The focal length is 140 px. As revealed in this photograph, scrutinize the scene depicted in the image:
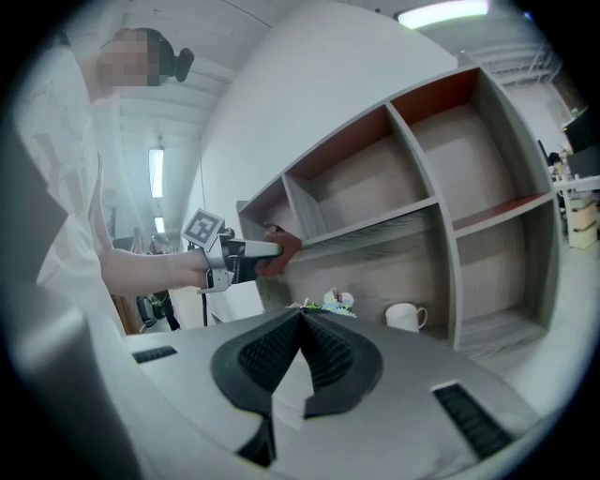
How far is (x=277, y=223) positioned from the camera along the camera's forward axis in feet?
2.069

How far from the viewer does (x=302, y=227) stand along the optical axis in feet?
1.245

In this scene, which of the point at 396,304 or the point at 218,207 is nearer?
the point at 396,304

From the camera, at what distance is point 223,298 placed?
1385 mm

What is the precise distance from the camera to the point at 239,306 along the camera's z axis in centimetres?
110.6

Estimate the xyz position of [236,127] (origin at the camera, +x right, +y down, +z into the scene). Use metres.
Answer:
(-0.459, -0.792, 0.830)

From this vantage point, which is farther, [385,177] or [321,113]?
[321,113]

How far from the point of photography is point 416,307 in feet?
1.000

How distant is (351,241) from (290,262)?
29.1cm

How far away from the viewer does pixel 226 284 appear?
0.240m

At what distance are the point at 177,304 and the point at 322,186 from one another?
1578 mm

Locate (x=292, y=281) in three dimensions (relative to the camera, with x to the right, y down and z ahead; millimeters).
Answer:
(-30, 200, 606)

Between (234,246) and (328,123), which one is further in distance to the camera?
(328,123)

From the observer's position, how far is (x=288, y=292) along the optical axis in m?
0.635

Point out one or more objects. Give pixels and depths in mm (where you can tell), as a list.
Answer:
- cloth (282, 248): 296 mm
- shelf board (375, 227)

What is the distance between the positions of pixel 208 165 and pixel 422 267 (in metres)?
1.834

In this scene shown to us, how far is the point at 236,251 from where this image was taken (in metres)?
0.253

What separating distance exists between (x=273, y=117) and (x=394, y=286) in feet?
2.877
